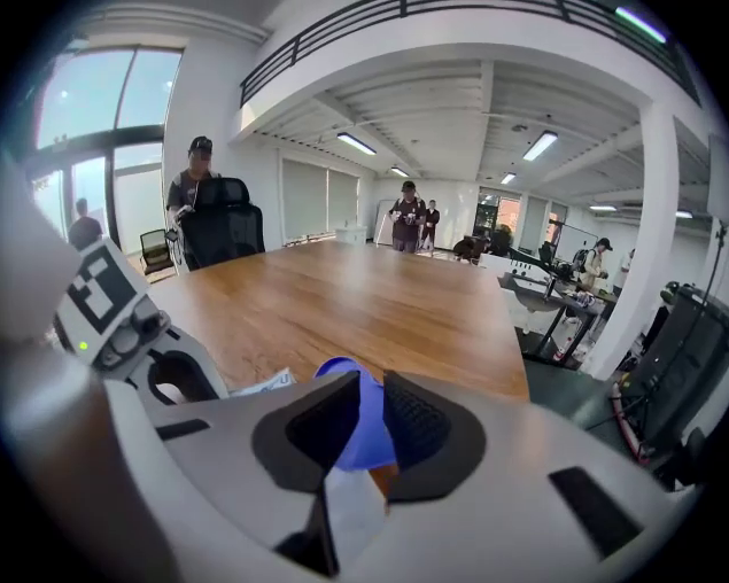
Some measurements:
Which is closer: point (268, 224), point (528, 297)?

The closer one is point (528, 297).

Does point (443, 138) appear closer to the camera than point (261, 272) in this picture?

No.

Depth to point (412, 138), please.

Roughly 2.92 metres.

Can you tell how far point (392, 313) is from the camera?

Estimated at 0.35 metres.

